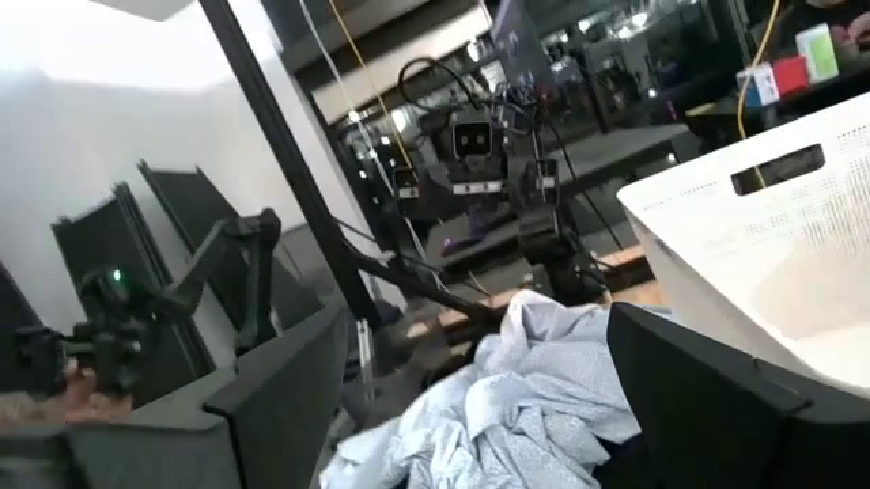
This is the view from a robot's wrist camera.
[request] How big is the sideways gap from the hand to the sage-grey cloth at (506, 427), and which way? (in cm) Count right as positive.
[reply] 4.7
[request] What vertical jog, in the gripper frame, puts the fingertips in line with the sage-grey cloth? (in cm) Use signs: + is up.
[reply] -24.4
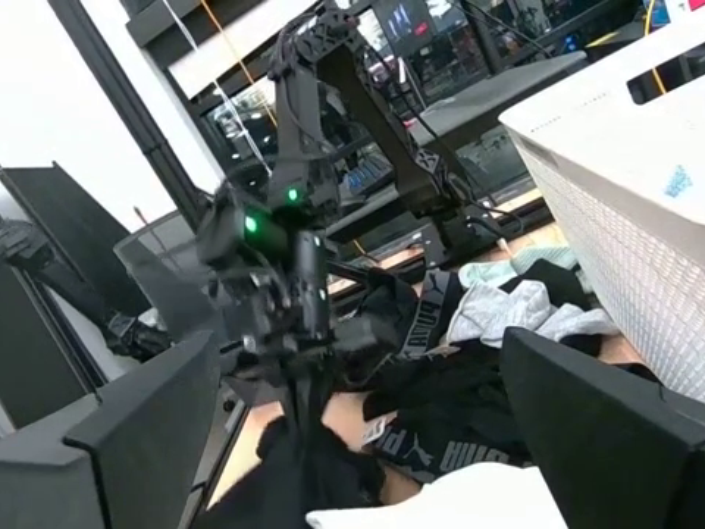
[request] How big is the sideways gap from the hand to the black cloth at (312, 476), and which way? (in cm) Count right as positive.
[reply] -2.1
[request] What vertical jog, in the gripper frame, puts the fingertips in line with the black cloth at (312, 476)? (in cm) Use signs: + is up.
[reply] -25.3
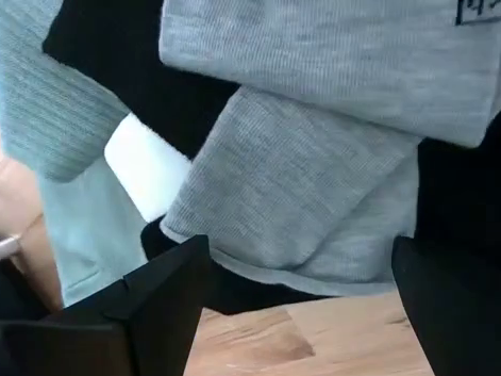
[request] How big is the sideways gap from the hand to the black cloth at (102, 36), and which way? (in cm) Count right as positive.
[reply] -6.2
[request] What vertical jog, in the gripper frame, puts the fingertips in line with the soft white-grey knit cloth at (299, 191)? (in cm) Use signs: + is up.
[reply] 2.0
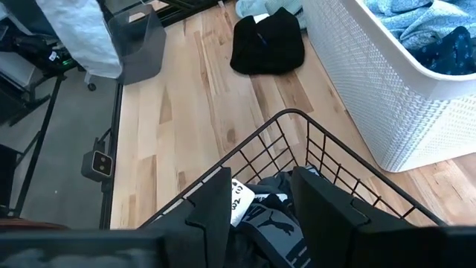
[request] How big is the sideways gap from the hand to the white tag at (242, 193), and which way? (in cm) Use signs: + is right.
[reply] -1.2
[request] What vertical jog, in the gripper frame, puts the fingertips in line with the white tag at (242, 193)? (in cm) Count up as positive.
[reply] -10.3
